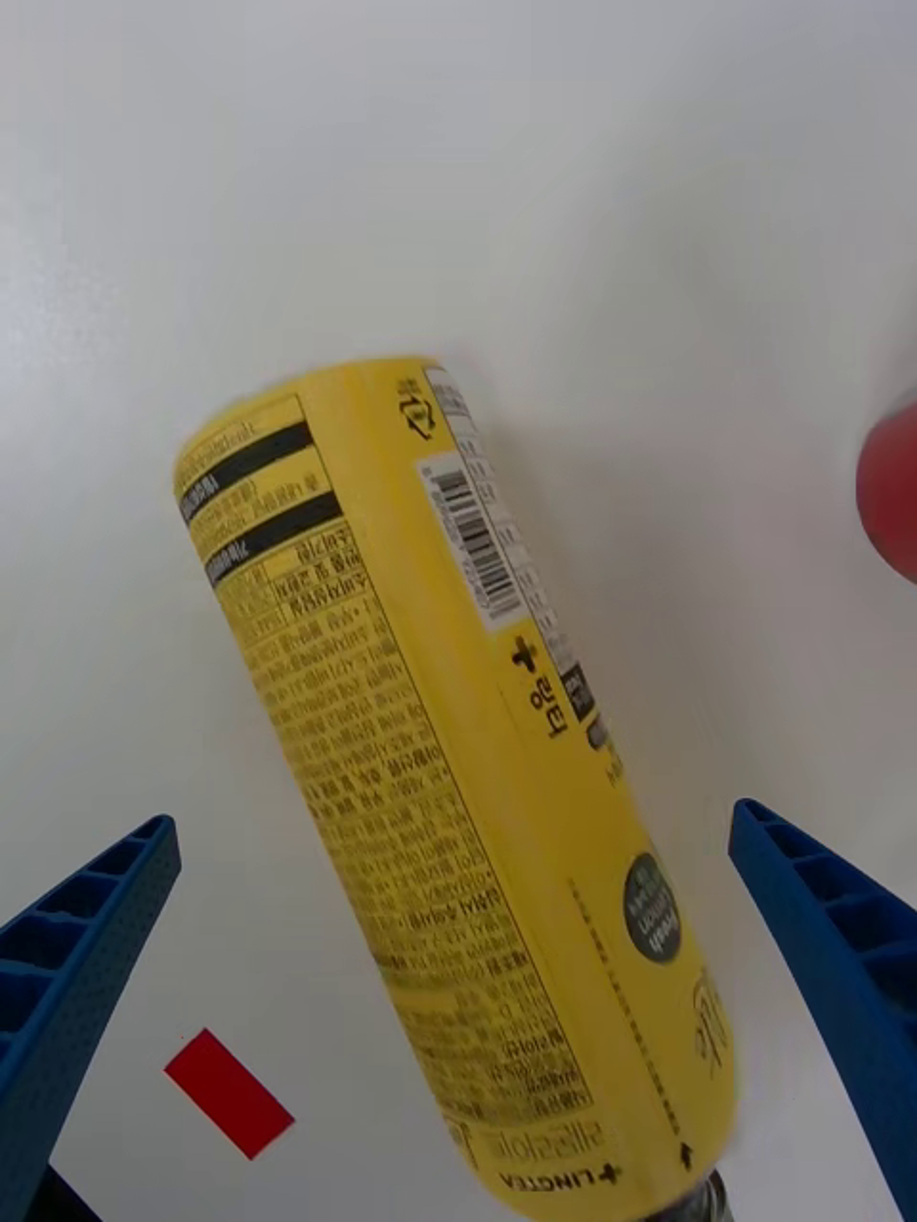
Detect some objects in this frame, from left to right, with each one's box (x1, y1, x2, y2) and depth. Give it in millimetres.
- red rectangular piece: [164, 1029, 294, 1159], 207 mm
- yellow bottle: [176, 359, 734, 1222], 128 mm

